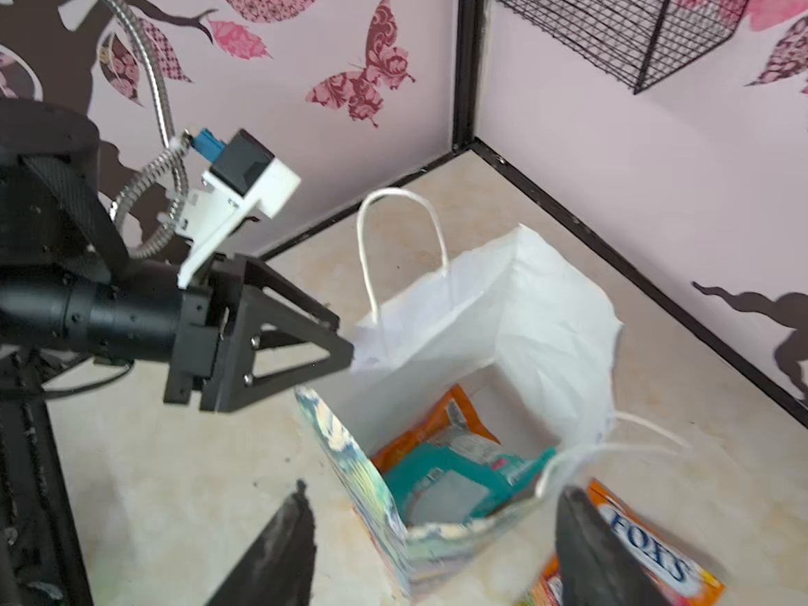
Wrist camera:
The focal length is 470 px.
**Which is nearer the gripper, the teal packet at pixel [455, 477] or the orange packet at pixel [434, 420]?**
The teal packet.

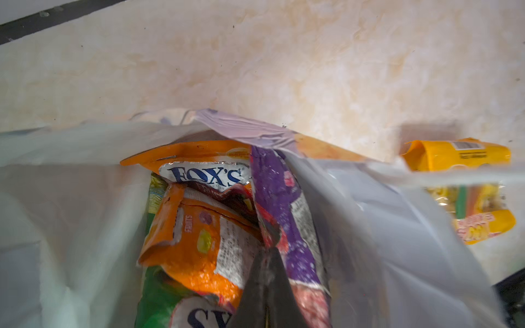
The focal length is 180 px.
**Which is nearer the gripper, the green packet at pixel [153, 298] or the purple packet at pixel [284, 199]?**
The purple packet.

